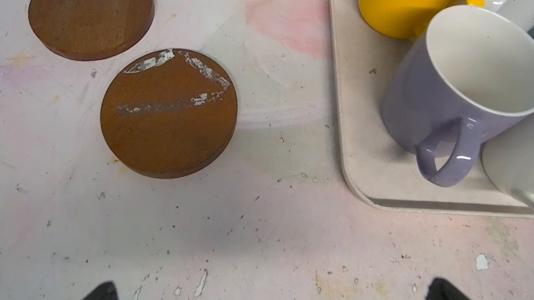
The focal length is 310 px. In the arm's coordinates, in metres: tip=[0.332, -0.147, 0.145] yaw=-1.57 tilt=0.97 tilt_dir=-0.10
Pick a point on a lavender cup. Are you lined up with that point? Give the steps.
Lavender cup: at (447, 104)
Where the gripper would land if lowered vertically: (240, 294)
Gap right in the picture ≈ 0.126 m
Gap up in the picture ≈ 0.100 m
Picture right, in the arm's axes = (cos(yaw), sin(yaw)) = (cos(-1.57), sin(-1.57)) = (0.001, -1.000)
Picture up, in the arm's axes = (-sin(yaw), cos(yaw)) = (1.000, 0.001)
Move = gap right × picture right + gap up × picture up = 0.126 × (0.001, -1.000) + 0.100 × (1.000, 0.001) = (0.100, -0.126) m
New position = tip + move = (0.332, -0.147) + (0.100, -0.126) = (0.432, -0.273) m
Length of the move = √(0.100² + (-0.126)²) = 0.161 m
Lined up (within 0.02 m)? 0.161 ≥ 0.02, so no
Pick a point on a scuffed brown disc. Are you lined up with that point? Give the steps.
Scuffed brown disc: at (169, 108)
Where the gripper would land if lowered vertically: (240, 294)
Gap right in the picture ≈ -0.064 m
Gap up in the picture ≈ 0.128 m
Picture right, in the arm's axes = (cos(yaw), sin(yaw)) = (cos(-1.57), sin(-1.57)) = (0.001, -1.000)
Picture up, in the arm's axes = (-sin(yaw), cos(yaw)) = (1.000, 0.001)
Move = gap right × picture right + gap up × picture up = -0.064 × (0.001, -1.000) + 0.128 × (1.000, 0.001) = (0.128, 0.064) m
New position = tip + move = (0.332, -0.147) + (0.128, 0.064) = (0.460, -0.083) m
Length of the move = √(0.128² + 0.064²) = 0.143 m
Lined up (within 0.02 m)? 0.143 ≥ 0.02, so no
